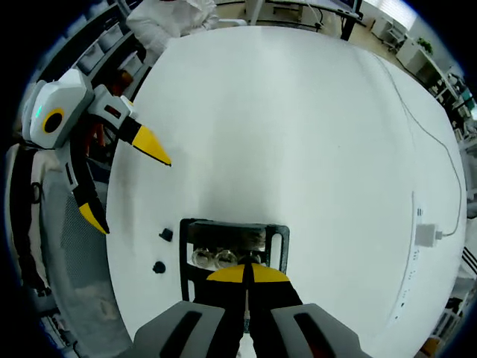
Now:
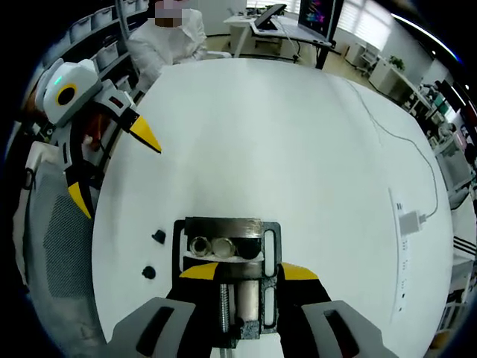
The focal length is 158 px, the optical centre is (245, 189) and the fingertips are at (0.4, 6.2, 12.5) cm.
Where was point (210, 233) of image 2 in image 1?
[214, 244]
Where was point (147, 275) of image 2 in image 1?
[157, 271]
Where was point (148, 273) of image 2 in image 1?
[159, 269]
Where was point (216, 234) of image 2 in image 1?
[219, 246]
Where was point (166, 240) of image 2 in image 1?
[174, 238]
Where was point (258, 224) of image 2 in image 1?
[262, 237]
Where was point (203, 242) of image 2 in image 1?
[205, 253]
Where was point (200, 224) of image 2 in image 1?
[205, 234]
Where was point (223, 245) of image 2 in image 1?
[226, 256]
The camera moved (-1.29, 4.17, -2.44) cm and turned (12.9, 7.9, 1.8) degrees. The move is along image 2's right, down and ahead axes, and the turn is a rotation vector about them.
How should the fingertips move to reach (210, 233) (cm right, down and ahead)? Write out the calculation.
Match in image 1: (214, 244)
Lens distortion: small
Without the rotation = (214, 244) rotated by (-12.9, -7.9, -1.8) degrees = (188, 293)
Disparity in y = 293 - 233 = 60 px
Pixels from centre = 293 - 189 = 104 px
Depth = (focal length * move down - pixels from centre * move ahead) / disparity = (158 * 4.17 - 104 * (-2.44)) / 60 = (658.86 - (-253.76)) / 60 = 912.62 / 60 = 15.2 cm
Right of the camera = (x - centre x) * depth / focal length = (210 - 245) * 15.2 / 158 = -3.4 cm
Down from the camera = (y - centre y) * depth / focal length = (233 - 189) * 15.2 / 158 = 4.2 cm
From the fingertips = (right, down, depth) - fingertips = (-3.4, 4.2, 15.2) - (0.4, 6.2, 12.5) = (-3.8, -2.0, 2.7) cm
Would the fingertips close on that exact spot? no
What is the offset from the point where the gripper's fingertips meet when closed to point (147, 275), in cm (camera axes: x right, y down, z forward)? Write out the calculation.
Match in image 1: (157, 271)
Lens distortion: large, but it has little effect on this depth
Without the rotation = (157, 271) rotated by (-12.9, -7.9, -1.8) degrees = (110, 340)
Disparity in y = 340 - 275 = 65 px
Pixels from centre = 340 - 189 = 151 px
Depth = (focal length * move down - pixels from centre * move ahead) / disparity = (158 * 4.17 - 151 * (-2.44)) / 65 = (658.86 - (-368.44)) / 65 = 1027.3 / 65 = 15.8 cm
Right of the camera ≈ -13.1 cm
Down from the camera ≈ 11.4 cm
From the fingertips = (right, down, depth) - fingertips = (-13.1, 11.4, 15.8) - (0.4, 6.2, 12.5) = (-13.5, 5.2, 3.3) cm
Would the fingertips close on that exact spot? no
